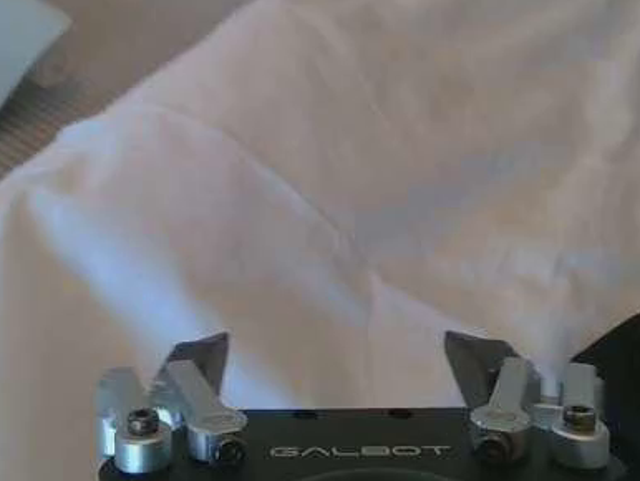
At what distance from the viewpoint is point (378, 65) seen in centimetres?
43.4

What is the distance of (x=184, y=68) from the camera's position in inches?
14.75

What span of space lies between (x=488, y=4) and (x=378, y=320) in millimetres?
379

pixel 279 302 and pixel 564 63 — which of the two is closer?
pixel 279 302

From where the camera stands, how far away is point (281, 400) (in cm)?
26.8

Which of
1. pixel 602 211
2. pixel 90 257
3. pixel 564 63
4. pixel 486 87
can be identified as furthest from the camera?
pixel 564 63

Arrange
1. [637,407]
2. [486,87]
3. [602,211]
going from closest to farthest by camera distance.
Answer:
[637,407] → [602,211] → [486,87]

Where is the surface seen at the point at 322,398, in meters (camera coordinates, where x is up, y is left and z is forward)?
(-0.066, -0.001, 0.278)

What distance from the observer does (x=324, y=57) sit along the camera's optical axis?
0.414m

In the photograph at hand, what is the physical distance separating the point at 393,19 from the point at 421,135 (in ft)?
0.447

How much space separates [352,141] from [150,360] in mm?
179

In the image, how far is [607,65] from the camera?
0.582 m

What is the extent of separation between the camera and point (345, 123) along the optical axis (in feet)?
1.255

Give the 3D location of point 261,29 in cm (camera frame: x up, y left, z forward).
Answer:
(13.8, 3.8, 41.7)

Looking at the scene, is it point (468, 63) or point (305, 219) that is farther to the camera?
point (468, 63)

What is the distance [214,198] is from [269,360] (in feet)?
0.272

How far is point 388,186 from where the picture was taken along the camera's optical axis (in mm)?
371

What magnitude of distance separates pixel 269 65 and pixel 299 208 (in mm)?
107

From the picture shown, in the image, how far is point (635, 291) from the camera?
38.6cm

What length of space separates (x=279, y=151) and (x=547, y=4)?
418 mm

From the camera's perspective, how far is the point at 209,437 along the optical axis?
0.127 meters

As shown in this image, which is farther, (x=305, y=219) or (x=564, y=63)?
(x=564, y=63)

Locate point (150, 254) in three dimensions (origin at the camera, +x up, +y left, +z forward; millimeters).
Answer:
(-6, 72, 278)
